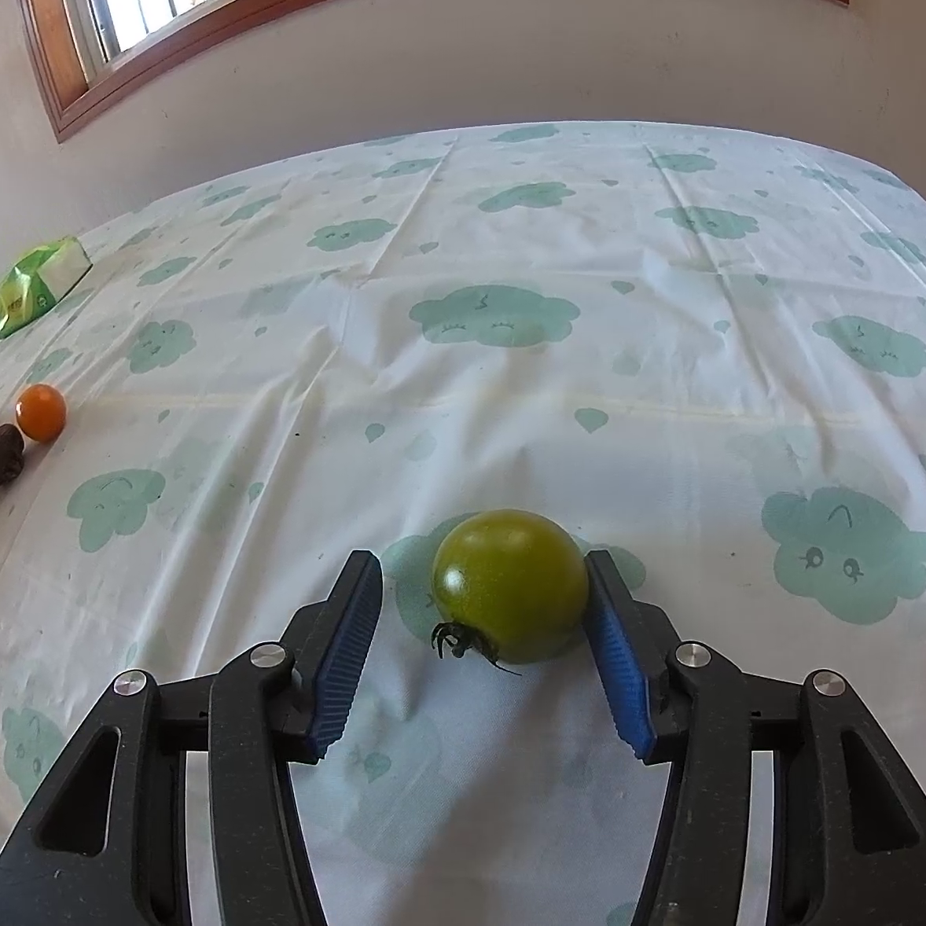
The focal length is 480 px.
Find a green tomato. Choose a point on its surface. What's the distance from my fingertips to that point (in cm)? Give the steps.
Where the fingertips would meet: pixel (481, 570), depth ≈ 12.9 cm
Green tomato: pixel (511, 584), depth ≈ 9.8 cm
Forward = object depth - fingertip depth = 9.8 - 12.9 = -3.1 cm
Right of the fingertips ≈ 0.6 cm
Down from the fingertips ≈ -0.6 cm
Straight-line distance = √(forward² + right² + down²) = √((-3.1)² + 0.6² + (-0.6)²) = 3.2 cm
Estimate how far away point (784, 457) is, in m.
0.140
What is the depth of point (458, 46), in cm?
53.2
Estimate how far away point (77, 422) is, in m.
0.215
